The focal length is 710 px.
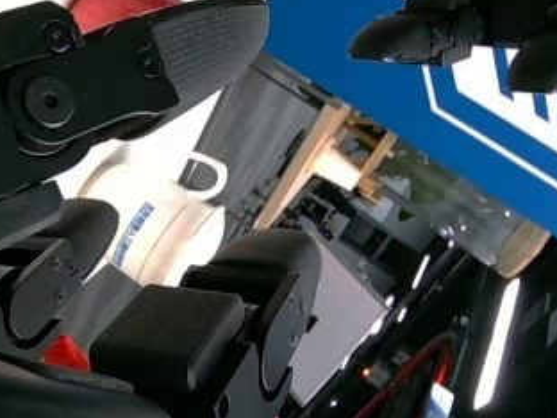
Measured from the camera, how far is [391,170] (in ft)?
6.07

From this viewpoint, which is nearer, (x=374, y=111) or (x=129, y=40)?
(x=129, y=40)

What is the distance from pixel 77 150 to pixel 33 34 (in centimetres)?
1.5

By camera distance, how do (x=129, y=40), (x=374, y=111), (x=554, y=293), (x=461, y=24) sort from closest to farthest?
(x=129, y=40) < (x=461, y=24) < (x=374, y=111) < (x=554, y=293)

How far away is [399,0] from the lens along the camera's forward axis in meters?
1.24

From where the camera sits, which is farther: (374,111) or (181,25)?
(374,111)

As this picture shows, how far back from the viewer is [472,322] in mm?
5712

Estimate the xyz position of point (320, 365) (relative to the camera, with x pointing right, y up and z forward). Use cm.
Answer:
(10.4, -40.2, 183.7)

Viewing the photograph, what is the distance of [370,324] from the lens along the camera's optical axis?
1.79 m

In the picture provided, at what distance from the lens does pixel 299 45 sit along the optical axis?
1.36 meters

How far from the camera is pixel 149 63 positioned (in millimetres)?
95

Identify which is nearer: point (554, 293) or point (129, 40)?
point (129, 40)

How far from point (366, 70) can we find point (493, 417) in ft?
13.26

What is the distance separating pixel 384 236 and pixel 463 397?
1605 mm

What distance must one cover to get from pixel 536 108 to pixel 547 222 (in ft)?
0.75

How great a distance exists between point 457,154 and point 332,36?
315 mm

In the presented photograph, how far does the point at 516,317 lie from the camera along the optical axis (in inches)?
214.19

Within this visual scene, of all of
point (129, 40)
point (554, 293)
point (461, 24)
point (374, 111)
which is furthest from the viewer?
point (554, 293)

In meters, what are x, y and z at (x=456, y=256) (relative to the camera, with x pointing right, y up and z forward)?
(1.508, -0.412, 6.337)

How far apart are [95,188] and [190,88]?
0.46 metres

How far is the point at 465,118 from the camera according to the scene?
4.277 feet

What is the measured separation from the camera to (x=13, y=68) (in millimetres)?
81

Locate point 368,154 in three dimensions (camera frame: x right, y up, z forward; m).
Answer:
(0.215, 0.133, 1.781)
